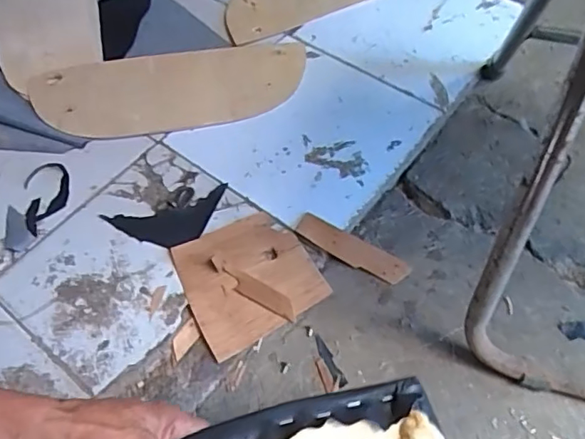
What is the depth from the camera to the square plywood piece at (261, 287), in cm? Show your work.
Opposite edges: (190, 311), (304, 247)
Real span parallel to the image plane ~ 15.9 cm
Apparent span = sqrt((304 - 190)**2 + (311 - 247)**2) = 131 px
Focal length ~ 540 px
Depth = focal length * real span / apparent span = 540 * 15.9 / 131 = 65.5 cm
